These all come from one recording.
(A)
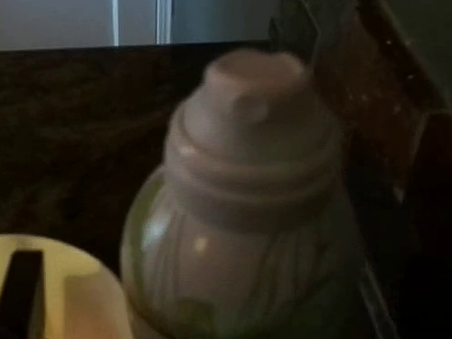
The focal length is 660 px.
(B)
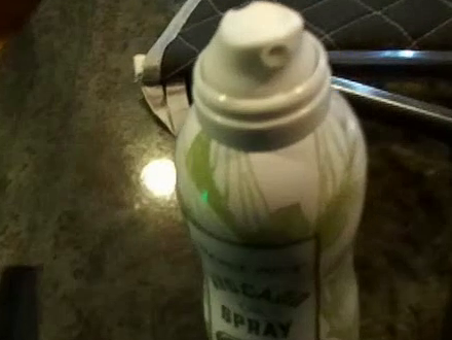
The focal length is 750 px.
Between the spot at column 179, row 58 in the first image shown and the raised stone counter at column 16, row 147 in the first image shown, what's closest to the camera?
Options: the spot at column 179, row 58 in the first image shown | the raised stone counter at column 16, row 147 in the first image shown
the raised stone counter at column 16, row 147 in the first image shown
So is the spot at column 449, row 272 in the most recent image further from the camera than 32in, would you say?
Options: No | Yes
No
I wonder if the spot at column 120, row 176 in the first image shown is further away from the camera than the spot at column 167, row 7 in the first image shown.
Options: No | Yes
No
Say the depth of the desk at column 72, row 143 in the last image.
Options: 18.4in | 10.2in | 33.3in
18.4in
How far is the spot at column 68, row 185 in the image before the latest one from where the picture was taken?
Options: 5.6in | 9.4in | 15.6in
15.6in
